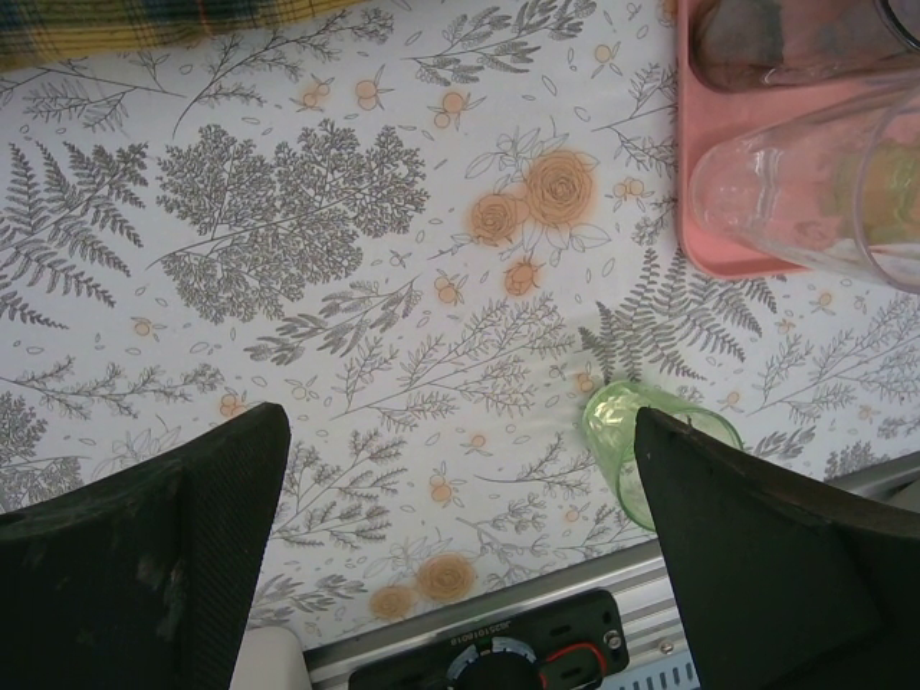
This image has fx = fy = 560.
Depth-wise, along the approach, the salmon-pink tray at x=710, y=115 lies in front of the fingers by twenty-three centimetres.
The range from the camera to the plaid cloth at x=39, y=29 is twenty-five centimetres.
The lateral offset of the salmon-pink tray from the gripper fingertips is fifteen centimetres to the right.
Laterally, the plaid cloth lies away from the gripper tips by nineteen centimetres to the left.
